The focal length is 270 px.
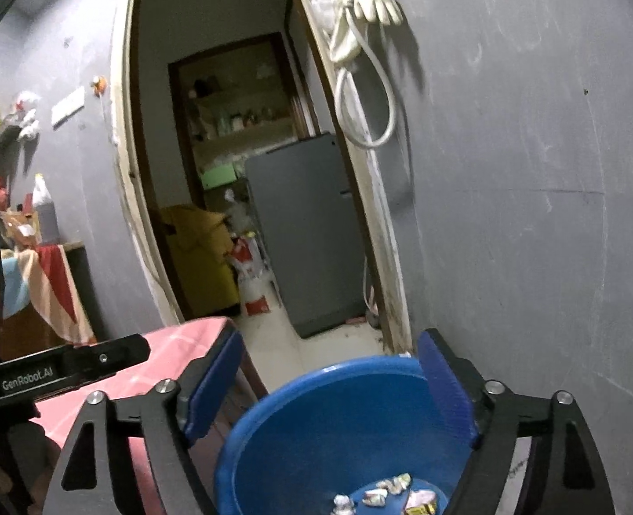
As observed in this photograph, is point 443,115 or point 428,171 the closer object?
point 443,115

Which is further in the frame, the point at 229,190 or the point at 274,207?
the point at 229,190

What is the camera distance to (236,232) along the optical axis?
175.9 cm

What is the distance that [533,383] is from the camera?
403 millimetres

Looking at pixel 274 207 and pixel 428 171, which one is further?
pixel 274 207

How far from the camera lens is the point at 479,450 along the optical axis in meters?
0.045

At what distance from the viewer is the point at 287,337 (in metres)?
1.318

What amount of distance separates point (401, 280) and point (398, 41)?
72.2 cm

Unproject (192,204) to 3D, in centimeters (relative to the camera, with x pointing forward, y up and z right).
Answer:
(179.5, 38.1, -90.4)

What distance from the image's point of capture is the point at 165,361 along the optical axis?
0.260m

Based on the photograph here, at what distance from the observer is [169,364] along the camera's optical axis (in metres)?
0.255

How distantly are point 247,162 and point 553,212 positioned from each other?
1.029 meters

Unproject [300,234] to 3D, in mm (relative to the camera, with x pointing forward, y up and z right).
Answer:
(1135, 95, -69)

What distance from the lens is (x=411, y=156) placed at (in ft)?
2.326

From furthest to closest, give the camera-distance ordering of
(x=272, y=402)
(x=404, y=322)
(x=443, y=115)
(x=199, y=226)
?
(x=199, y=226) > (x=404, y=322) > (x=443, y=115) > (x=272, y=402)

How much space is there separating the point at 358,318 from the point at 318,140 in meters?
0.843

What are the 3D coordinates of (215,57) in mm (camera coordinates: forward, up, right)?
(1673, 1647, -854)

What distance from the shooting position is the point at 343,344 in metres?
1.129

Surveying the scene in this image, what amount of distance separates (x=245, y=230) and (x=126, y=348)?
167.6 cm

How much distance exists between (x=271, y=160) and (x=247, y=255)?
0.750 meters

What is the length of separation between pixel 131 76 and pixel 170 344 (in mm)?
960

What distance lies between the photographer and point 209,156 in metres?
1.817

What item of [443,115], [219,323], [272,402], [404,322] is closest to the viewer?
[272,402]
